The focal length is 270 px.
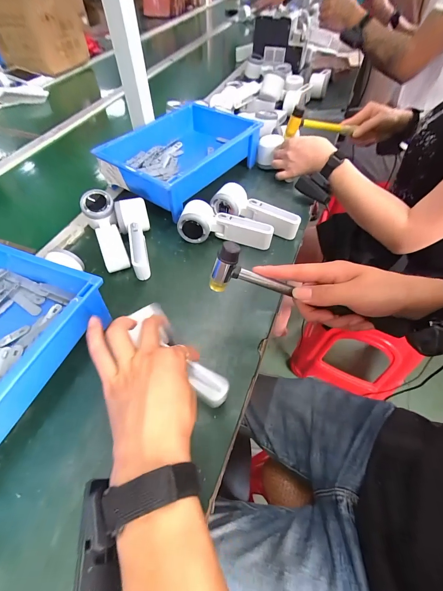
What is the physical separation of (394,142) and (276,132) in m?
0.306

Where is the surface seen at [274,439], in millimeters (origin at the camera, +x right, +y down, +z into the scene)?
(97, 271, 476)

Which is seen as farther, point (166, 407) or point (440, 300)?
point (440, 300)

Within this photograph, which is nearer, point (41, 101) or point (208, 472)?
point (208, 472)

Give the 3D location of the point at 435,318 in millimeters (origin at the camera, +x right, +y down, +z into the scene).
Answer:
(240, 31, 317)

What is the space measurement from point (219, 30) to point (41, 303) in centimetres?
206.3

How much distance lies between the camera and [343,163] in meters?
0.541

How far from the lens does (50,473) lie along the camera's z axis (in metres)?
0.271

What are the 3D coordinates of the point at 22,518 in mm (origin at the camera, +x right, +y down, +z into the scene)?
(-210, 236, 246)

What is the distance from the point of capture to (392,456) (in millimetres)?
374

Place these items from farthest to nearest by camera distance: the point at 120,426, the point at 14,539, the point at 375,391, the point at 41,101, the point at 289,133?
1. the point at 41,101
2. the point at 375,391
3. the point at 289,133
4. the point at 14,539
5. the point at 120,426

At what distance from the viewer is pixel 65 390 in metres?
0.330

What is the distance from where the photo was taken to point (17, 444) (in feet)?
0.947

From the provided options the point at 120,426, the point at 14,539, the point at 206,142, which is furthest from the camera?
the point at 206,142

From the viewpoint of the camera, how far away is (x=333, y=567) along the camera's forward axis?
1.034 ft

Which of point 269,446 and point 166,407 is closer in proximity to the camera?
point 166,407

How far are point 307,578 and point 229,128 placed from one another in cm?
84.3

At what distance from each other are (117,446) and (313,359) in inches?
36.43

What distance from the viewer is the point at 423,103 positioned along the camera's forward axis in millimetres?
980

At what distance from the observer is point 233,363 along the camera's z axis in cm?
36.7

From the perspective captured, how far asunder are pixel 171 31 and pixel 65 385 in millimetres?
2602

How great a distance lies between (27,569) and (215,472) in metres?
0.200

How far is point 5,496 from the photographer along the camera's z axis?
0.256 meters
